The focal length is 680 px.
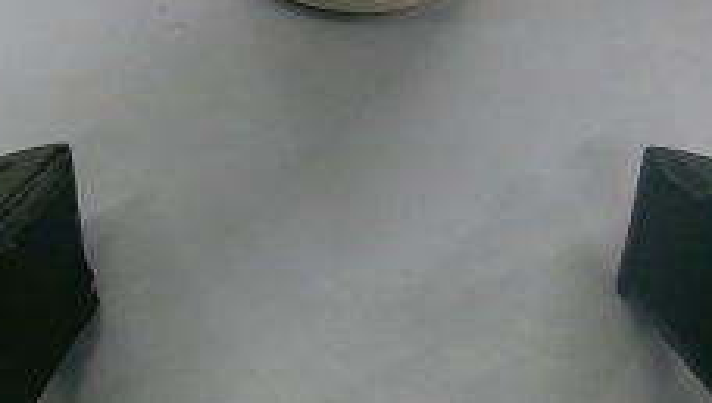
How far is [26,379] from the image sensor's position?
0.074 m

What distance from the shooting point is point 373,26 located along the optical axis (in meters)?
0.122

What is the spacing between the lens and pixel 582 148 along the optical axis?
0.378 feet

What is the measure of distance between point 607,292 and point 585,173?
0.066ft

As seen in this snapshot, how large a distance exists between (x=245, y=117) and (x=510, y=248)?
0.048m

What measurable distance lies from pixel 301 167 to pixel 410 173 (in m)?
0.018

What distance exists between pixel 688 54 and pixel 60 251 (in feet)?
0.361

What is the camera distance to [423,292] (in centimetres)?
10.3

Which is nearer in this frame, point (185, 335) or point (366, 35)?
point (185, 335)

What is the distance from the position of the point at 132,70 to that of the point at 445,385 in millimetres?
73

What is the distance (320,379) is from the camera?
0.097 m

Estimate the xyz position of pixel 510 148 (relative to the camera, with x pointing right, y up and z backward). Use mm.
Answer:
(25, 9, -114)

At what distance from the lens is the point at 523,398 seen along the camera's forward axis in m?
0.098

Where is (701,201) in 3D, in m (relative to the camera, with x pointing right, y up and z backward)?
(0.039, 0.000, -0.078)

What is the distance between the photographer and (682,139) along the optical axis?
0.385 ft

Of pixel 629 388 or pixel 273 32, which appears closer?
pixel 629 388

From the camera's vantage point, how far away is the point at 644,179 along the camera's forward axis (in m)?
0.088

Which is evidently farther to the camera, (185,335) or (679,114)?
(679,114)

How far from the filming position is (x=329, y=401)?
0.314 feet

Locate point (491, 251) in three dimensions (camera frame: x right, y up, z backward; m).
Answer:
(0.021, -0.008, -0.107)

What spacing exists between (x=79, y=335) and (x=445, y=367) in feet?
0.175
